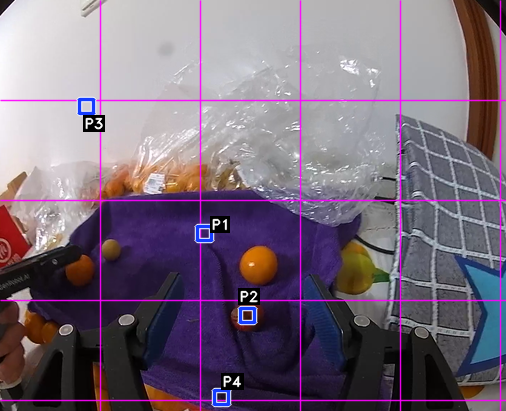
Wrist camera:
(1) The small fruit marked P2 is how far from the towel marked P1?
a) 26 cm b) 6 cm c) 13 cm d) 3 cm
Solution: c)
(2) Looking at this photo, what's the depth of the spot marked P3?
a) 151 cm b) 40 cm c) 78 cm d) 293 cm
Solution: b)
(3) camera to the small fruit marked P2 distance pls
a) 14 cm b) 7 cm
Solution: a)
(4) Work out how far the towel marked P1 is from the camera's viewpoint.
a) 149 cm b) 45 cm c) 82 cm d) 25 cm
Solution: d)
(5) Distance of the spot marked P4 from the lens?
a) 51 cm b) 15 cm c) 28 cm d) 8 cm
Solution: d)
